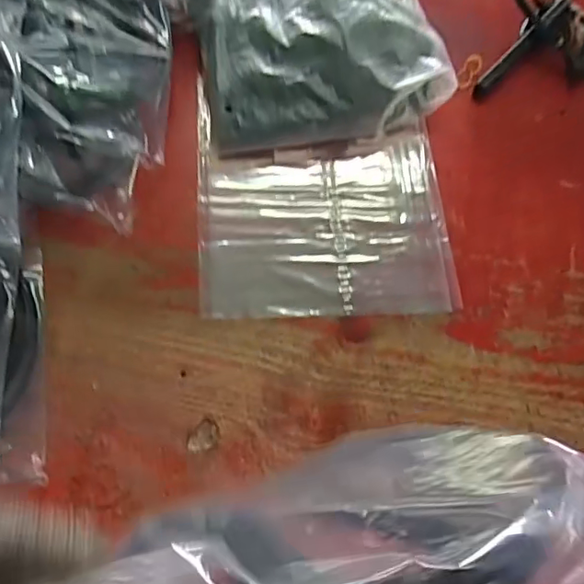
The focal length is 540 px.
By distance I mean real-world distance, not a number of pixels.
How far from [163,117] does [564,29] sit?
1.648 ft

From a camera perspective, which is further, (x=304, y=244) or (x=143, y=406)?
(x=304, y=244)

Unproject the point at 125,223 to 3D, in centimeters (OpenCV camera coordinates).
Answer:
(-17.2, -6.9, 55.8)

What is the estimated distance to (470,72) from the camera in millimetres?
690

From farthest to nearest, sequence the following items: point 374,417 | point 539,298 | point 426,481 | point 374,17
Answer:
point 374,17 > point 539,298 > point 374,417 > point 426,481

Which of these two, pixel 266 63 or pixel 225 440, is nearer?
pixel 225 440

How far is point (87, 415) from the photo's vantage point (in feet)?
1.565

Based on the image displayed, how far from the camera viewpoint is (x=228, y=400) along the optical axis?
0.497m

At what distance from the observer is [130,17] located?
2.040ft

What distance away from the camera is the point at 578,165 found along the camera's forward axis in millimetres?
631

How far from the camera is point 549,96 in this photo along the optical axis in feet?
2.237

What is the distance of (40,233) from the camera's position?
0.538m

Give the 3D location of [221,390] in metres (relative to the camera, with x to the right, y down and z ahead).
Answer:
(-0.067, 0.093, 0.501)

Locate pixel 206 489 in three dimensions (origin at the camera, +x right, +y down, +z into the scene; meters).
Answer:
(-0.075, 0.174, 0.462)

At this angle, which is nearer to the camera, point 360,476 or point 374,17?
point 360,476

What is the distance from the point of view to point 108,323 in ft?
1.697

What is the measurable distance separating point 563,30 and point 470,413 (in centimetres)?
50.2

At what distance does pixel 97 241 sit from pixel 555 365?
0.471m

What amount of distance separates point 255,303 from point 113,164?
0.696 feet

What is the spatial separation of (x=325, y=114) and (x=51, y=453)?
432 millimetres

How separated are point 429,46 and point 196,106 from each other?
0.278 m

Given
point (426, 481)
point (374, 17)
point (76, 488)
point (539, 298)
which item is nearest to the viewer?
point (426, 481)

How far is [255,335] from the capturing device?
1.731 feet
